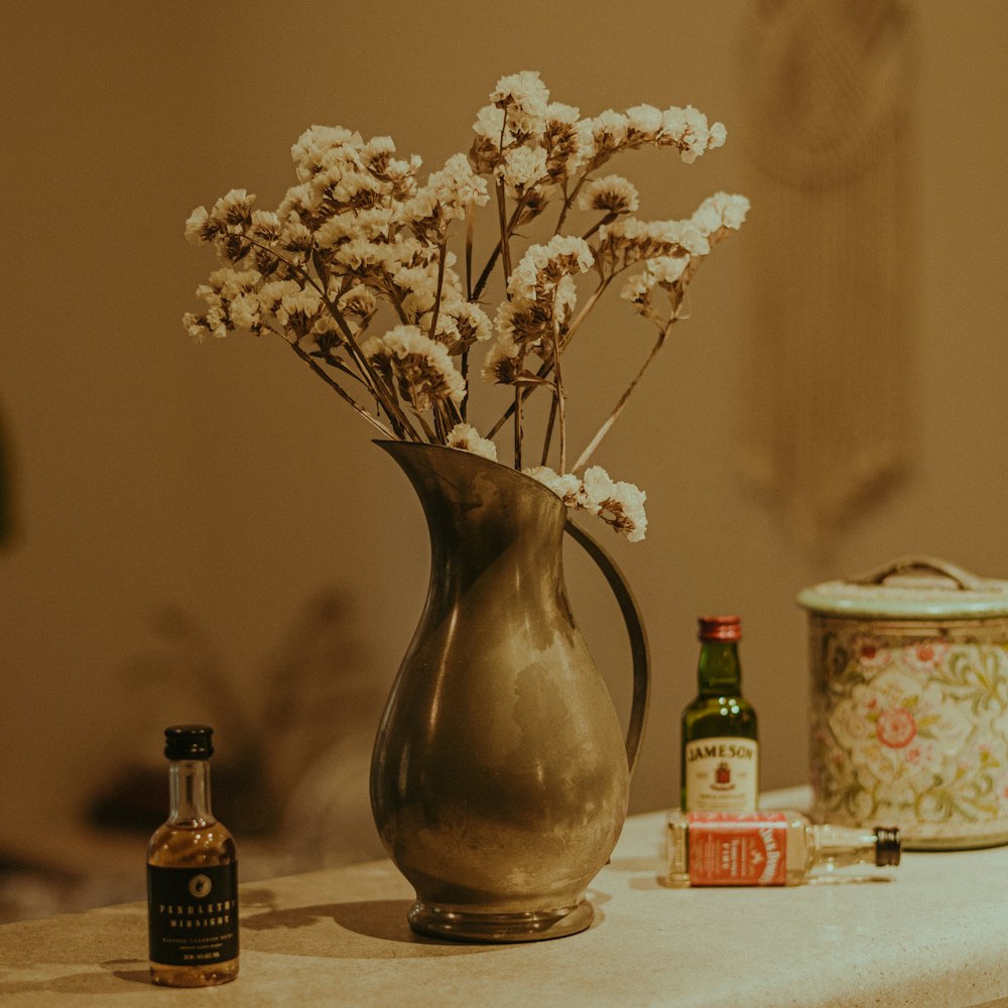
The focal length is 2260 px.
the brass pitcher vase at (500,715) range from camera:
90 cm
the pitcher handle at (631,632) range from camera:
97 cm
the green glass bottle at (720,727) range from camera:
110 cm
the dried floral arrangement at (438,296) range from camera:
89 cm
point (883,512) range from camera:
135 cm
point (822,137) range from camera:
129 cm
